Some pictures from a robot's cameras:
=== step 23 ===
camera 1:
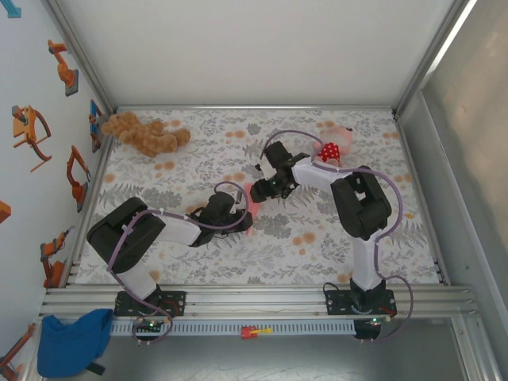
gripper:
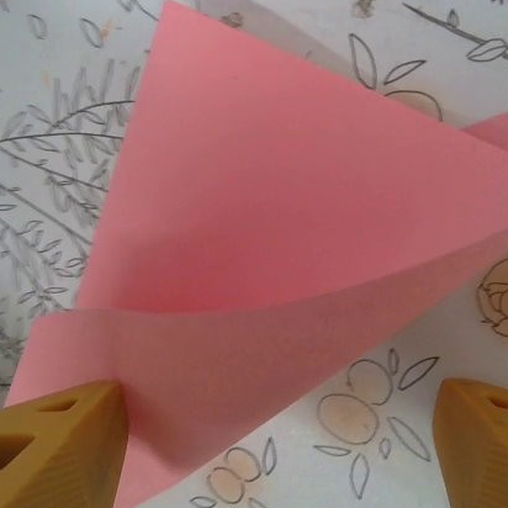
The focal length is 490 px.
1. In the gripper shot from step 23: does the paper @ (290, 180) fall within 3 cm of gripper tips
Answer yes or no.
No
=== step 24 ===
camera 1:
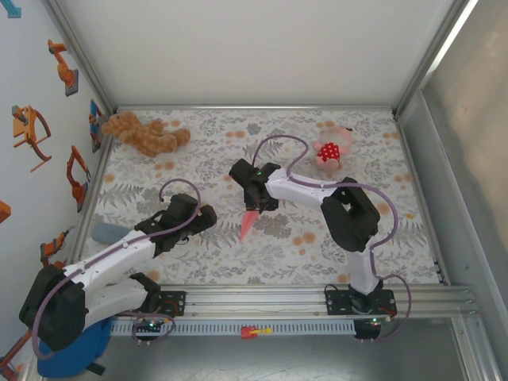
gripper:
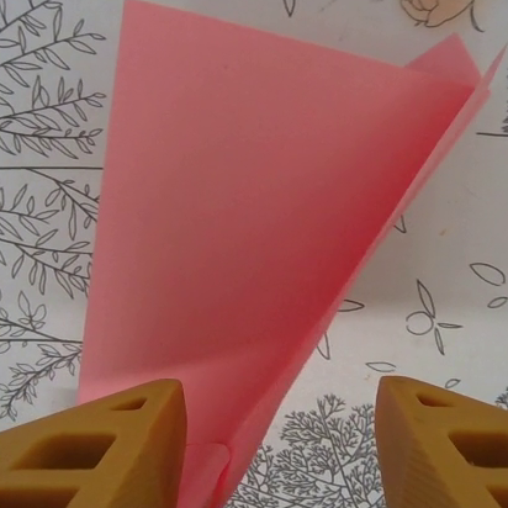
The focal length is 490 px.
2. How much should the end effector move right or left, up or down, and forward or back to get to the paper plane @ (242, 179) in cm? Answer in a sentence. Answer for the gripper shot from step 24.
Relative to the gripper's fingertips, the paper plane @ (242, 179) is positioned 0.9 cm to the left, 3.3 cm up and 3.4 cm forward.
